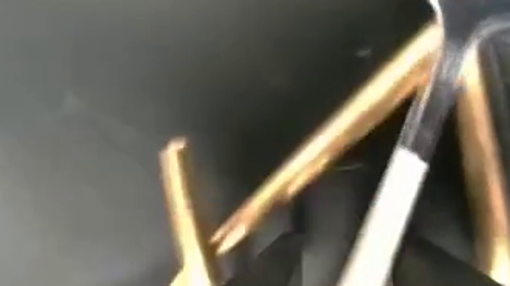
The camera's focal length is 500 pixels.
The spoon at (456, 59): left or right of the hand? right
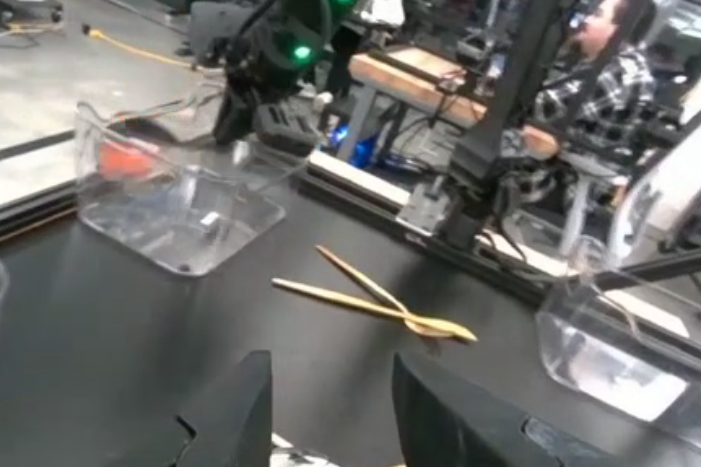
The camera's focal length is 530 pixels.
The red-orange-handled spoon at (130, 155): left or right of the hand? left
